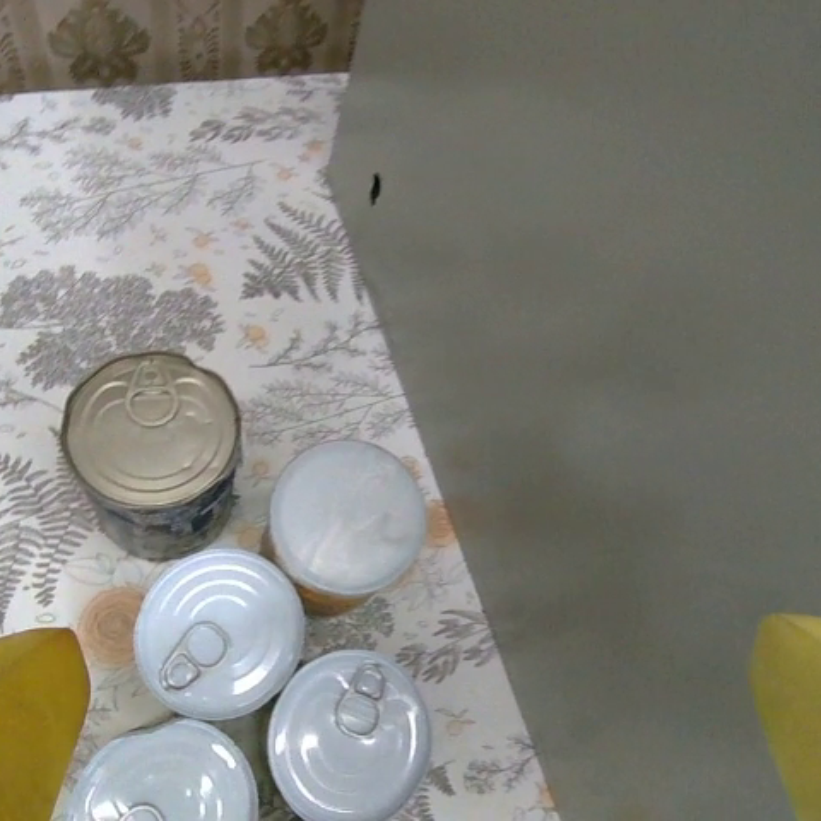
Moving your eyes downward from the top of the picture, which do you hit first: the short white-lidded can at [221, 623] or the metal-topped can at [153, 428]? The metal-topped can
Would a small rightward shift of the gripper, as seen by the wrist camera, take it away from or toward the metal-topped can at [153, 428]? Away from
